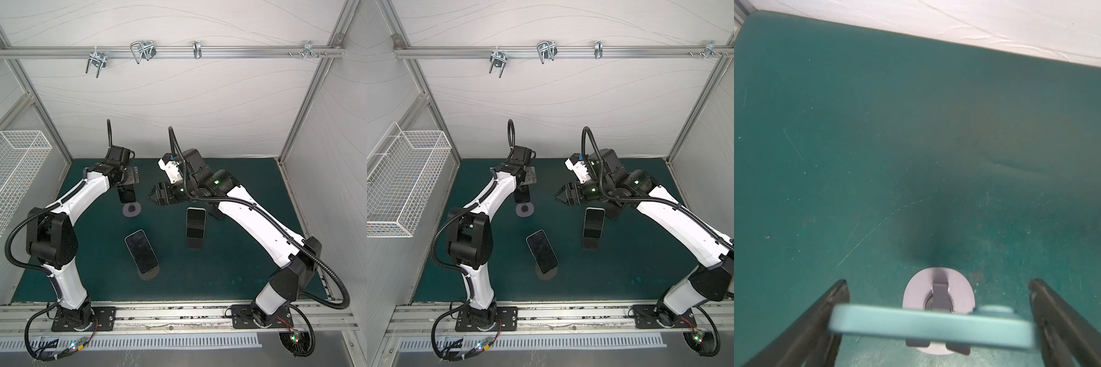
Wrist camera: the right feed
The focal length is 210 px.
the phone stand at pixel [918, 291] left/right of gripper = left
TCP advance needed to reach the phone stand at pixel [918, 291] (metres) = 0.097
